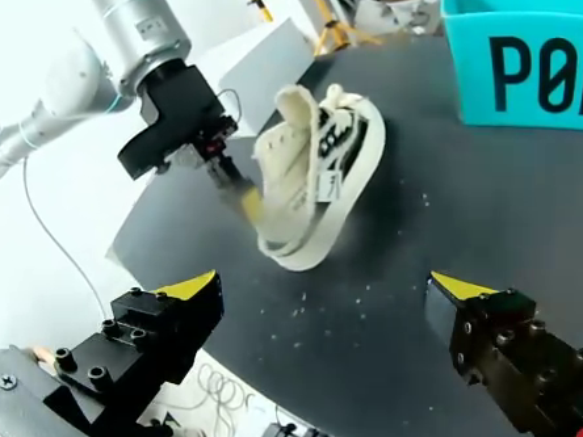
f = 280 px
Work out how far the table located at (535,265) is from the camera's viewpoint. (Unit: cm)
17.7 cm
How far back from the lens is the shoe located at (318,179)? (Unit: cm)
28.9 cm
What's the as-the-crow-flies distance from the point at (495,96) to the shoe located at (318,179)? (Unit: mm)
234 mm
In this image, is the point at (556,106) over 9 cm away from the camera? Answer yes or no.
yes
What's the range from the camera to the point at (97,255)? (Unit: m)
1.253 m
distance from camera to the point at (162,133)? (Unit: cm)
22.2 cm
